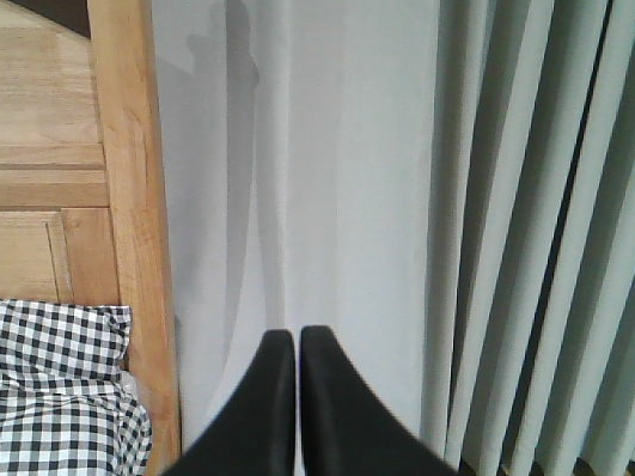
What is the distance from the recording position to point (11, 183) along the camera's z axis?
0.748 meters

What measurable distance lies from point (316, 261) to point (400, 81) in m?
0.292

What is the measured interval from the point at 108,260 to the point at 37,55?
0.274 m

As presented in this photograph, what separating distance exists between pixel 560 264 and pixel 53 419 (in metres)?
0.832

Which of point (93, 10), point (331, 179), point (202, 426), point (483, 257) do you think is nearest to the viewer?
point (93, 10)

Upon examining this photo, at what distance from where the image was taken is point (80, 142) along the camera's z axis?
2.404 ft

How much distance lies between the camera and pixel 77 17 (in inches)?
26.72

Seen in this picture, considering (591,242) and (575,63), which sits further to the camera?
(591,242)

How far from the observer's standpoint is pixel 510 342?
3.750 ft

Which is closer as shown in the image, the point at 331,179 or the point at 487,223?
the point at 331,179

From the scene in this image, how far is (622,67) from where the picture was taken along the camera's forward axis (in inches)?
36.63

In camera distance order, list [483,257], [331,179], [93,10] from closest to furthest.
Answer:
1. [93,10]
2. [331,179]
3. [483,257]

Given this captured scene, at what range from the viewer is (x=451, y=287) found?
41.53 inches

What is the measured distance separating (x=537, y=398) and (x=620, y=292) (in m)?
0.254

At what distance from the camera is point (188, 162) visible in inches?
34.66

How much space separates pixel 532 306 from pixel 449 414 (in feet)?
0.898

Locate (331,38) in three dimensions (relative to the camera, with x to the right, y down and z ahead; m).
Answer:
(0.020, -0.281, 0.831)

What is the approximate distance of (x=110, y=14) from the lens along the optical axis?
2.192 feet

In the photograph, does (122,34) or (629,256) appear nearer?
(122,34)

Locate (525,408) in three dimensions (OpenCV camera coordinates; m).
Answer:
(0.403, 0.331, 1.190)

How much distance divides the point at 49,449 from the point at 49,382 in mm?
128

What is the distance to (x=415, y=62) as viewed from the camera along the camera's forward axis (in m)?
0.833

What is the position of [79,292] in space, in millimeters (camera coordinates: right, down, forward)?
(-330, 76, 815)
